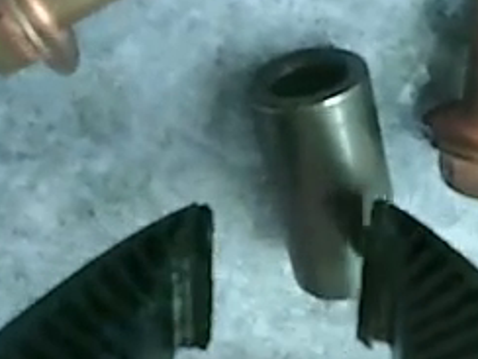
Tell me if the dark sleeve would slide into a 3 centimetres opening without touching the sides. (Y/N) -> Y.
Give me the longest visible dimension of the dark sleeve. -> 3.8 centimetres.
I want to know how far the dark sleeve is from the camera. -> 12.1 centimetres.
